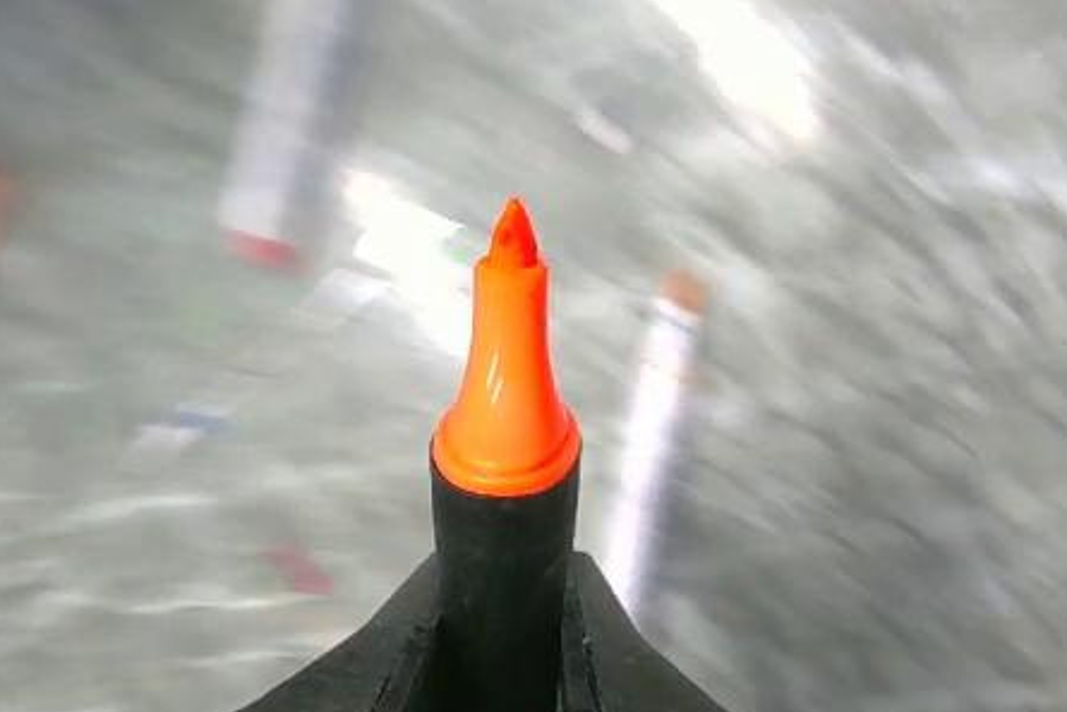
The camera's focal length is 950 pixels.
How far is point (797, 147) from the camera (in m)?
0.196
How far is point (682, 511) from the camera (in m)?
0.214
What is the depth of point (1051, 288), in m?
0.189
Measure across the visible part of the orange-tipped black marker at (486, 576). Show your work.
Real size ≈ 1.5 cm
Opposite edges: (439, 576), (564, 576)
Size in pixels = 564 - 439 = 125 px
